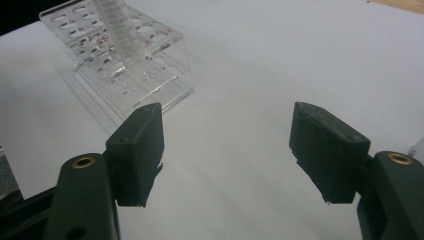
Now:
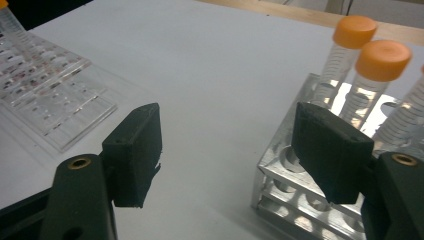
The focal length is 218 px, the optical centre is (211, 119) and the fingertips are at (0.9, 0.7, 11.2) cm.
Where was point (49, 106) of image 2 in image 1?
[128, 80]
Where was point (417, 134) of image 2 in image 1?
out of view
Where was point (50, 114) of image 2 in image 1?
[128, 89]
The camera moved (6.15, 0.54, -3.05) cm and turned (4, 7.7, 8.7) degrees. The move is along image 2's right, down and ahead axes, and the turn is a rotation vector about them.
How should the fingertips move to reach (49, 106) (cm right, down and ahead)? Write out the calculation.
Same point in image 1: (128, 80)
Lens distortion: small
Corrected for the turn = (128, 80) rotated by (-4, -7.7, -8.7) degrees = (89, 109)
Disparity in x = 89 - 49 = 40 px
Pixels from centre = 89 - 211 = -122 px
Depth = (focal length * move right - pixels from centre * move ahead) / disparity = (218 * 6.15 - (-122) * (-3.05)) / 40 = (1340.7 - 372.1) / 40 = 968.6 / 40 = 24.2 cm
Right of the camera ~ -18.2 cm
Down from the camera ~ -1.5 cm
Offset = (right, down, depth) - fingertips = (-18.2, -1.5, 24.2) - (0.9, 0.7, 11.2) = (-19.1, -2.2, 13.0) cm
Between the fingers? no
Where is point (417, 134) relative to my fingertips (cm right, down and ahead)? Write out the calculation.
Same point in image 1: out of view, so can't triangulate
Estimated depth ~ 13.3 cm
Right of the camera = (x - centre x) * depth / focal length = (417 - 211) * 13.3 / 218 = 12.6 cm
Down from the camera = (y - centre y) * depth / focal length = (134 - 119) * 13.3 / 218 = 0.9 cm
Offset = (right, down, depth) - fingertips = (12.6, 0.9, 13.3) - (0.9, 0.7, 11.2) = (11.7, 0.2, 2.1) cm
Between the fingers? no
